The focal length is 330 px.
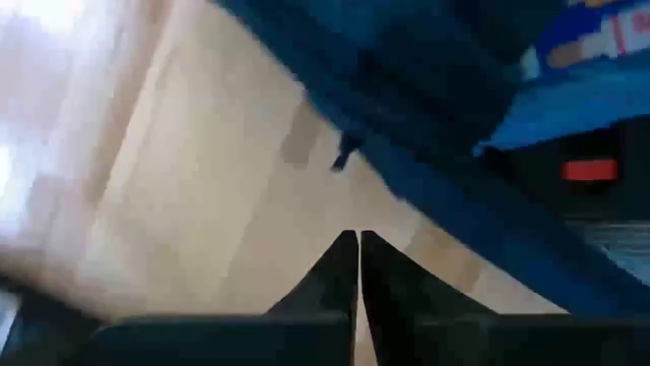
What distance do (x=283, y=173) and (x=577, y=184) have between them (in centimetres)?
16.6

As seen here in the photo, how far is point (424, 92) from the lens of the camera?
0.602 ft

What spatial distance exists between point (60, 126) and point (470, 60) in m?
0.247

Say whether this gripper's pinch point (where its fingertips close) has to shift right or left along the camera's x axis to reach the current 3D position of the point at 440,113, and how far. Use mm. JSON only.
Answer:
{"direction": "right", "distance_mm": 53}

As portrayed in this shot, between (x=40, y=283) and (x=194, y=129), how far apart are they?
148mm

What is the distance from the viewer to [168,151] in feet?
0.649

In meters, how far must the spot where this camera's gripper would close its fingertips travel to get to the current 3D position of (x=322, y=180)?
0.088

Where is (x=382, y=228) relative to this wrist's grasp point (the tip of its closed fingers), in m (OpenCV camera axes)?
(0.022, 0.006, 0.085)

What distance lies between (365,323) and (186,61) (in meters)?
0.191

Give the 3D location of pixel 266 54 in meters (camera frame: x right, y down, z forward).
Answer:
(-0.035, -0.075, 0.188)

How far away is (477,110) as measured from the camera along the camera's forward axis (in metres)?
0.183

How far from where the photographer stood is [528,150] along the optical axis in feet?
0.598

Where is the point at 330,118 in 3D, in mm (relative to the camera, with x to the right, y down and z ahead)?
(2, -39, 189)

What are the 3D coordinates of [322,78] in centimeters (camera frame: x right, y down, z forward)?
(-0.3, -6.1, 18.7)

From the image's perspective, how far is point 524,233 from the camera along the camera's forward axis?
0.189 meters

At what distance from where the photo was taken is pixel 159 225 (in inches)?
8.01

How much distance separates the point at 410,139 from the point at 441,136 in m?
0.017

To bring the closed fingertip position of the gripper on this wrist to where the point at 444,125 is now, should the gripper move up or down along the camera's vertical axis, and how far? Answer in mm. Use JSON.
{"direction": "up", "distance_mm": 53}

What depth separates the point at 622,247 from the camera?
18.5 cm

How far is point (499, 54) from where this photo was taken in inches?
7.06

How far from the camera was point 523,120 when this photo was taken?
0.176 metres

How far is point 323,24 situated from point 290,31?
0.019 m
